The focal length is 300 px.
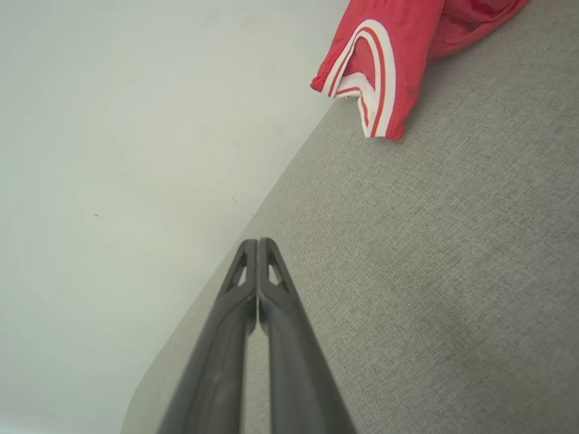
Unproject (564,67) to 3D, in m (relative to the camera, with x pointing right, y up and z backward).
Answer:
(0.164, 0.089, -0.185)

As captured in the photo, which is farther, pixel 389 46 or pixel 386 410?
pixel 389 46

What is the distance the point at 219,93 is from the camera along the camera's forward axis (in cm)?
49.3

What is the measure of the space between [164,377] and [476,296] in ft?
1.603

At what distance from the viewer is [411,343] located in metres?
0.170

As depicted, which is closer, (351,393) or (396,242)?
(351,393)

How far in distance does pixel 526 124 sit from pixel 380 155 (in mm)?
116

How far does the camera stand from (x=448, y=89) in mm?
257

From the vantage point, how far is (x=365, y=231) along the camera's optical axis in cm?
24.7

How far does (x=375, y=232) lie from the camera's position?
0.778 ft

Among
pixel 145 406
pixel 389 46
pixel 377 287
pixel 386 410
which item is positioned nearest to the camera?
pixel 386 410

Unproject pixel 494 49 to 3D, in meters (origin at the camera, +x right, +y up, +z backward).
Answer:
(0.155, 0.127, -0.239)

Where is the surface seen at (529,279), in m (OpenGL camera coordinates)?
(0.115, -0.030, -0.144)

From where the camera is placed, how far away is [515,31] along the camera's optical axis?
0.755 ft

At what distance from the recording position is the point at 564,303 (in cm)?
13.0

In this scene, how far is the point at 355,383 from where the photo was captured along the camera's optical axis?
18.3 cm

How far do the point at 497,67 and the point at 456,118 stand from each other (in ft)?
0.144

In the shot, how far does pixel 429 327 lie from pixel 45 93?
587 mm

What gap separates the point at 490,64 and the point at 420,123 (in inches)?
2.36

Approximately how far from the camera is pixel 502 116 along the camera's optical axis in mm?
202

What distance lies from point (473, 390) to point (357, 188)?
18.7cm

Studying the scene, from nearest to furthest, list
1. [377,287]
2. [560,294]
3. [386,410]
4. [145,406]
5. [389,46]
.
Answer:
[560,294] → [386,410] → [377,287] → [389,46] → [145,406]

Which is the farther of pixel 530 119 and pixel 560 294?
pixel 530 119
